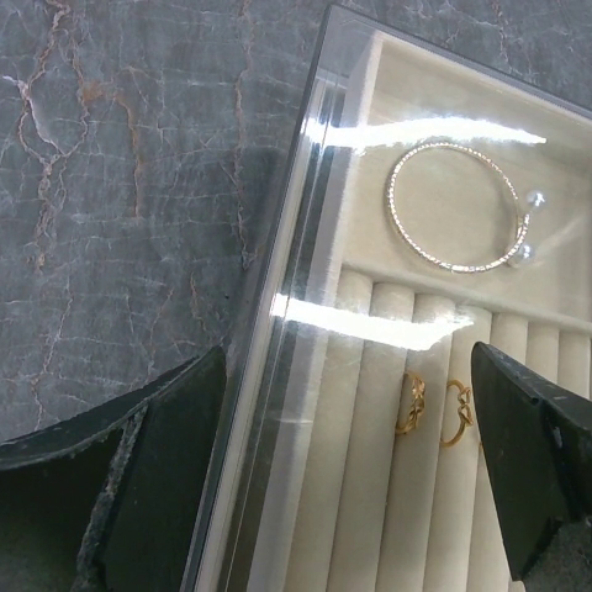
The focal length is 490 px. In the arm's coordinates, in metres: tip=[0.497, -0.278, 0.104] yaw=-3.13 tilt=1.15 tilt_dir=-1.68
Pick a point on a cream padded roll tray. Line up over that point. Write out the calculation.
Cream padded roll tray: at (333, 502)
Where the gripper would land: (346, 358)
Error right in the image ≈ -0.003 m
Error up in the image ≈ -0.042 m
Image right, in the arm's axes = (cos(yaw), sin(yaw)) = (cos(-3.13), sin(-3.13)) = (-1.000, -0.012)
Image up, in the arm's axes = (-sin(yaw), cos(yaw)) = (0.012, -1.000)
Move = error right × image right + error up × image up = -0.003 × (-1.000, -0.012) + (-0.042) × (0.012, -1.000) = (0.002, 0.042) m
Target = tip + move = (0.497, -0.278) + (0.002, 0.042) = (0.499, -0.236) m
Length of the move = √(0.002² + 0.042²) = 0.042 m
Lined up before moving (within 0.02 m)? 0.042 ≥ 0.02, so no
